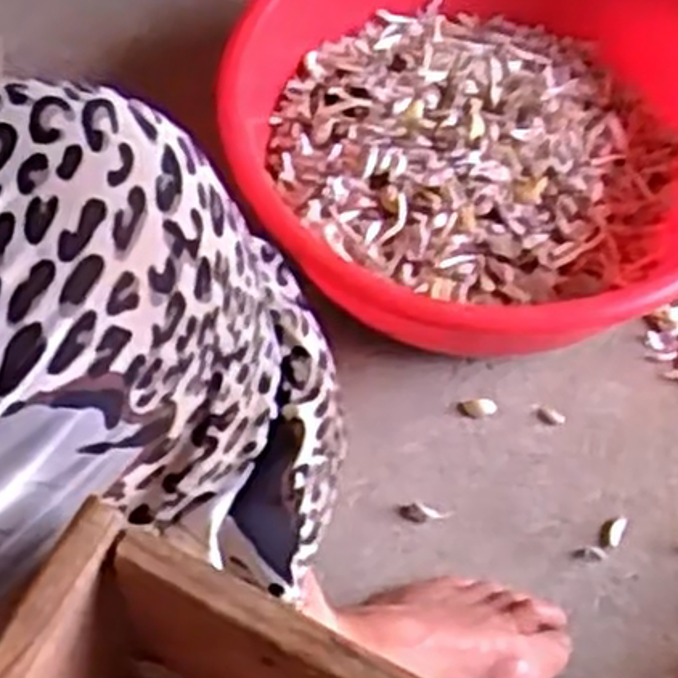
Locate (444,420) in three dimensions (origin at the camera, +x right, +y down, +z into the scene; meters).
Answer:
(0.074, 0.057, 0.814)

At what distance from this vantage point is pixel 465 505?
2.546ft

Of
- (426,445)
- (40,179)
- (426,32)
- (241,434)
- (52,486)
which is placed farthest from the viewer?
(426,32)

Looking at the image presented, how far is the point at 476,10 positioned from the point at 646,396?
1.124 feet

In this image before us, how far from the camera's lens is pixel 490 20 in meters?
0.948

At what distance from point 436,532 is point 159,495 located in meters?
0.465

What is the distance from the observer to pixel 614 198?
0.863 m

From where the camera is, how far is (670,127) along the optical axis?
894 mm

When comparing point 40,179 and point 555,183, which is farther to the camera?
point 555,183

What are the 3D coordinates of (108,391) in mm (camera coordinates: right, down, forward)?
(-56, 13, 274)

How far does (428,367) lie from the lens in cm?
83.8

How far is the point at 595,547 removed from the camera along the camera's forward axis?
767 millimetres

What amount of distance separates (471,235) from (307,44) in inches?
8.29

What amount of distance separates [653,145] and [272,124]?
0.287 meters

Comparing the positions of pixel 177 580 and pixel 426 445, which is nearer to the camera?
pixel 177 580

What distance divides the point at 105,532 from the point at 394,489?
1.651 ft

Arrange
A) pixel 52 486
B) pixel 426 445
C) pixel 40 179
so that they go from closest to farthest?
pixel 40 179
pixel 52 486
pixel 426 445

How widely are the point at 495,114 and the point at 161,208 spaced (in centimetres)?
62.4

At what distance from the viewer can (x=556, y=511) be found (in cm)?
78.0

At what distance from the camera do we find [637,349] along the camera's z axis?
85.2 cm

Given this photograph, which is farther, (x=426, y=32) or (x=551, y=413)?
(x=426, y=32)

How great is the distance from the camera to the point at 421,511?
2.516 ft

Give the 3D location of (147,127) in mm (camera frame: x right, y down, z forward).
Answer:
(-49, -54, 290)
